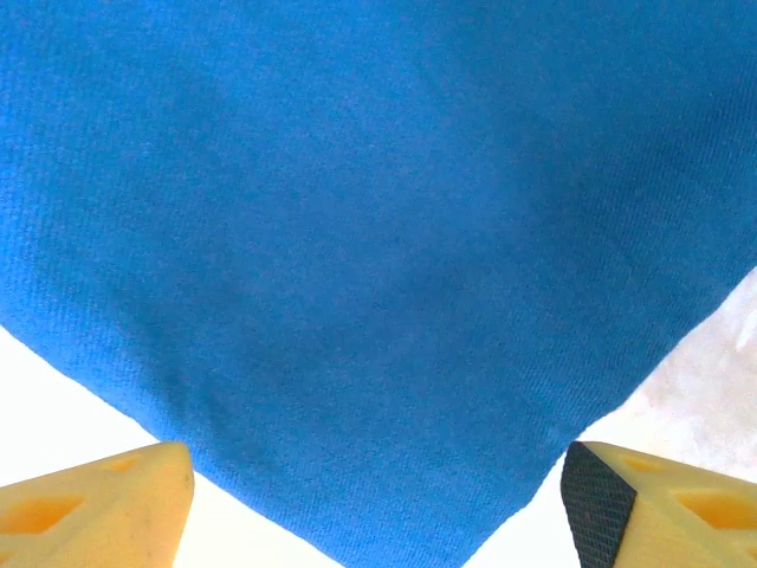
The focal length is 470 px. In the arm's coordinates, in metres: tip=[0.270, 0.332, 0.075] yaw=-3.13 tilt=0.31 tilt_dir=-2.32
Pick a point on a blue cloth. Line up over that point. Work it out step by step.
Blue cloth: pixel (363, 247)
Going straight down, the gripper lands at: (341, 362)
Offset right in the picture ≈ 0.007 m
Offset up in the picture ≈ 0.036 m
Picture right, in the arm's axes = (cos(yaw), sin(yaw)) = (cos(-3.13), sin(-3.13)) = (-1.000, -0.012)
Picture up, in the arm's axes = (-sin(yaw), cos(yaw)) = (0.012, -1.000)
Move = offset right · picture right + offset up · picture up = 0.007 · (-1.000, -0.012) + 0.036 · (0.012, -1.000) = (-0.007, -0.036) m
Goal = tip + move = (0.270, 0.332) + (-0.007, -0.036) = (0.263, 0.296) m
Length of the move = √((-0.007)² + (-0.036)²) = 0.037 m
Lined up before the move (within 0.02 m)? 0.037 ≥ 0.02, so no
